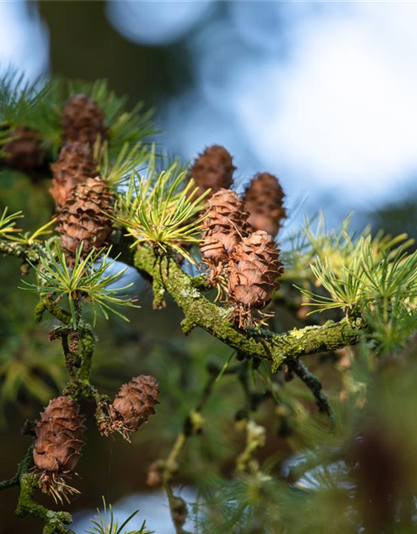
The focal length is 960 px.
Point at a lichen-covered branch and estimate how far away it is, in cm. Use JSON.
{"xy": [229, 329], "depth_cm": 33.2}
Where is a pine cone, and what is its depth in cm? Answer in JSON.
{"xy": [58, 445], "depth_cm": 31.8}
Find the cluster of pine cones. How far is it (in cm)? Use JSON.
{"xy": [241, 234], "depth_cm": 34.6}
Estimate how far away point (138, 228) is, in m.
0.365
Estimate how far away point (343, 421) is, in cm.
42.7
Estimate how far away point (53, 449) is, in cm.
31.7
